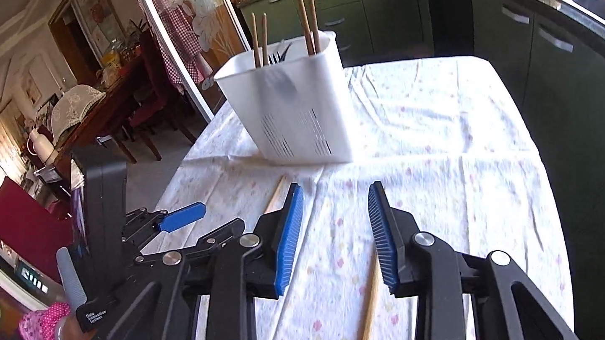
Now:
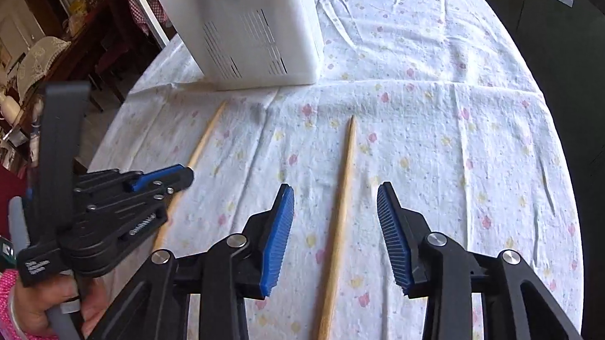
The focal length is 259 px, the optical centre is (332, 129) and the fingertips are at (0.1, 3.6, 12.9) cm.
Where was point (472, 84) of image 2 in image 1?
[477, 153]
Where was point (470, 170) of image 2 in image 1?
[473, 223]
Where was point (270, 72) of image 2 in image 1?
[317, 153]
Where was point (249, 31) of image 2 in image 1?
[301, 123]
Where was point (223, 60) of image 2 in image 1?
[279, 143]
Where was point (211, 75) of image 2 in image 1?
[267, 153]
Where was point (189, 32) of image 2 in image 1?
[249, 119]
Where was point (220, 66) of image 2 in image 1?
[276, 147]
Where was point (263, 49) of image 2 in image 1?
[312, 137]
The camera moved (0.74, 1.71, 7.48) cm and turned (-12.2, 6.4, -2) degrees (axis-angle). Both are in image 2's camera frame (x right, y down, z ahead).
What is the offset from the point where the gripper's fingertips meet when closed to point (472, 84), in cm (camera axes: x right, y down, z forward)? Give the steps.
In image 1: (477, 153)
Lens distortion: too large to triangulate
Estimated depth: about 23.1 cm
Right of the camera: about 14.1 cm
Down from the camera: about -4.6 cm
Offset = (right, down, depth) - fingertips = (14.1, -4.6, 23.1) - (0.1, 3.6, 12.9) = (14.0, -8.2, 10.2) cm
Would the fingertips close on that exact spot? no
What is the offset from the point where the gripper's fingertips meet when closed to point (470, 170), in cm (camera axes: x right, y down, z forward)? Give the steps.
In image 1: (473, 223)
Lens distortion: too large to triangulate
Estimated depth: about 18.0 cm
Right of the camera: about 10.8 cm
Down from the camera: about 3.2 cm
Offset = (right, down, depth) - fingertips = (10.8, 3.2, 18.0) - (0.1, 3.6, 12.9) = (10.7, -0.4, 5.1) cm
Would the fingertips close on that exact spot? no
